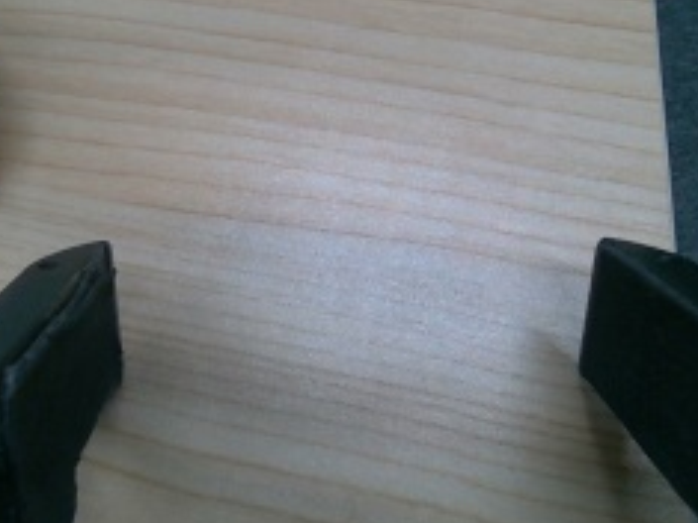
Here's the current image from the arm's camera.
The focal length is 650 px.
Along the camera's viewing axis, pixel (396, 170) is 12.3 centimetres out.
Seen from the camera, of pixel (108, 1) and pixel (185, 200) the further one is pixel (108, 1).
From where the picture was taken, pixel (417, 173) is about 12.3 centimetres away.
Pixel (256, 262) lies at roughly 11.2 centimetres from the camera.
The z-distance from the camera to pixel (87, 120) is 12.3 centimetres.
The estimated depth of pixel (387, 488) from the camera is 9.7 centimetres.
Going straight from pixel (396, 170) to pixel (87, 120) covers 6.2 centimetres.
